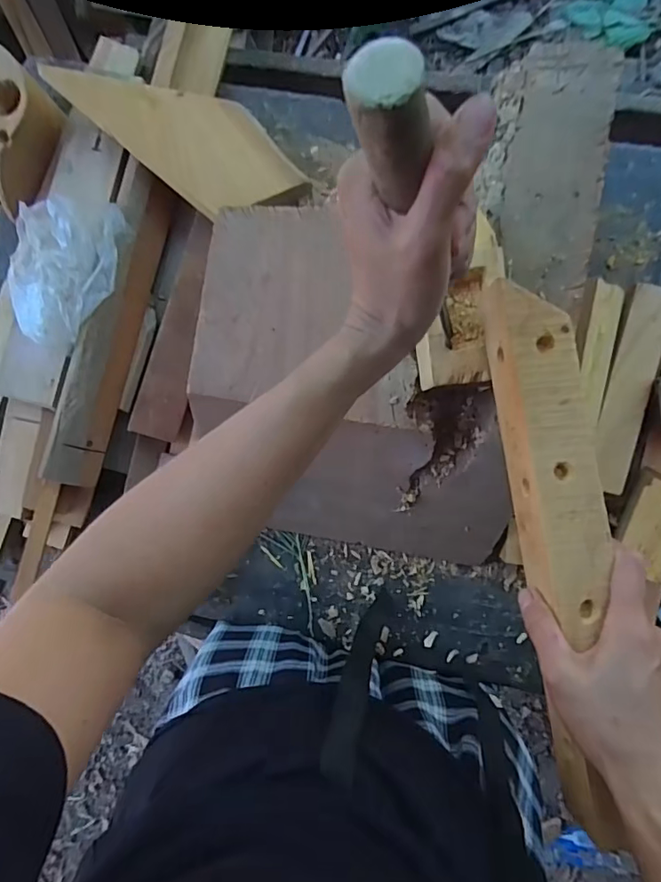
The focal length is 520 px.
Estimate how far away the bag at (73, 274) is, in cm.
52.9
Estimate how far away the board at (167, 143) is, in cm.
54.9
